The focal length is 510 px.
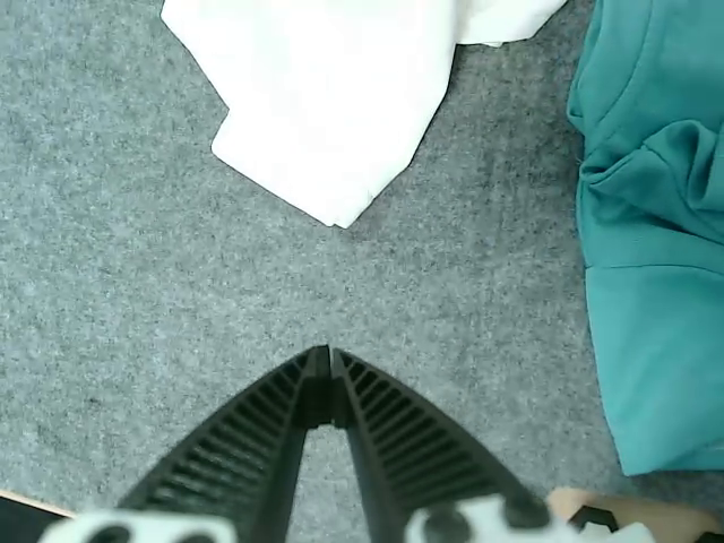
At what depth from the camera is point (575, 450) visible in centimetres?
24.7

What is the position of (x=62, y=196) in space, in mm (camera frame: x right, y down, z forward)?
(-175, -45, 303)

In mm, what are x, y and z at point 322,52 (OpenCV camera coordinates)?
(-17, -104, 242)

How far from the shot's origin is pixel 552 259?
0.243 m

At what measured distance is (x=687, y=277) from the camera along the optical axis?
0.217 m

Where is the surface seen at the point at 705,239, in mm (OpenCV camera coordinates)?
(146, -14, 215)

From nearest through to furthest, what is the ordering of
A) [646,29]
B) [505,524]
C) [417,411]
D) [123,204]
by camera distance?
[505,524] → [417,411] → [646,29] → [123,204]

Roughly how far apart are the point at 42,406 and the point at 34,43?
0.720ft

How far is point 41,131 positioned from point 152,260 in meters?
0.103

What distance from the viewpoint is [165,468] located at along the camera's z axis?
8.8 cm

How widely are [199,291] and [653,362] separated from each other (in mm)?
232

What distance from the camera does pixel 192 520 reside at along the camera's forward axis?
76mm

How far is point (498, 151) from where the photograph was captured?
244 mm

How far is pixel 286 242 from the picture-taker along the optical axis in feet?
0.897

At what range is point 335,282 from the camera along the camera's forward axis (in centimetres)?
26.9

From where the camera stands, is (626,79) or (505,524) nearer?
(505,524)

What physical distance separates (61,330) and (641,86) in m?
0.333

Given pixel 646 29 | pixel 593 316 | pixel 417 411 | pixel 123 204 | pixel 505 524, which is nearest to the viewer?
pixel 505 524

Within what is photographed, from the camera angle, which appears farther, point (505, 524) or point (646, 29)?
point (646, 29)

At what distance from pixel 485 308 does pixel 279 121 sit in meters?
0.138

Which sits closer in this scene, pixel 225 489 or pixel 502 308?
pixel 225 489

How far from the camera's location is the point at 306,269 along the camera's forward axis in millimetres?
272

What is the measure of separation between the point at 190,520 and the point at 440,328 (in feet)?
0.638
